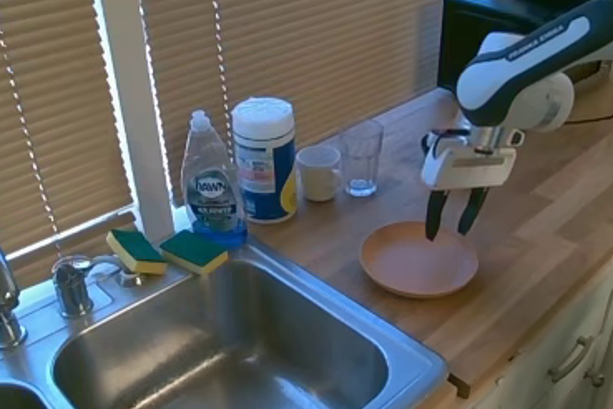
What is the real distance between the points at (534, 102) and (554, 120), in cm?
5.8
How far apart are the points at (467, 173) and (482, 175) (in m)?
0.042
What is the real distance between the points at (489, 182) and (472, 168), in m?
0.063
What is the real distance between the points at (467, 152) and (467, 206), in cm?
13.9
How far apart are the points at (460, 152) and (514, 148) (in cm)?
12.8
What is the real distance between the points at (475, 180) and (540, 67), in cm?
29.5
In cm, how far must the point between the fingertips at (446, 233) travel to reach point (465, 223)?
4.4
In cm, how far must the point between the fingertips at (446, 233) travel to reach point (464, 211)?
5.4
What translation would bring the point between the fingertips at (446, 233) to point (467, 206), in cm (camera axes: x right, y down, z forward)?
4.0, -4.5, 1.3
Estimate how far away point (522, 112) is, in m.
0.910
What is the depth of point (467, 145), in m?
1.039
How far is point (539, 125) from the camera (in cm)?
94.7
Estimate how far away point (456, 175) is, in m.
1.048
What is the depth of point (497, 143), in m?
1.039
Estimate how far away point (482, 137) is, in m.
1.029
